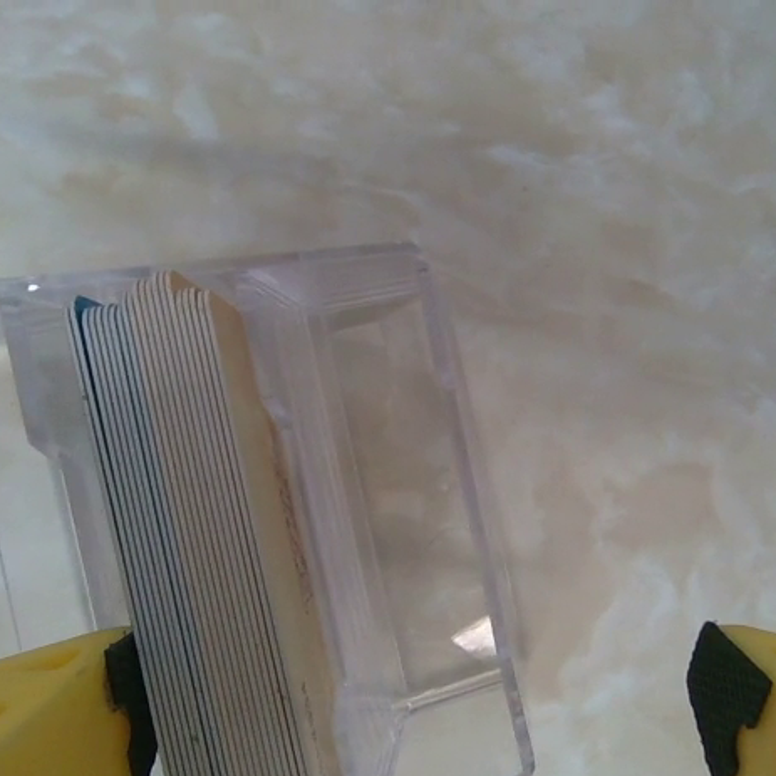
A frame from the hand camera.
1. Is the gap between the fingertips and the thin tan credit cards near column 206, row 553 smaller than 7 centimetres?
yes
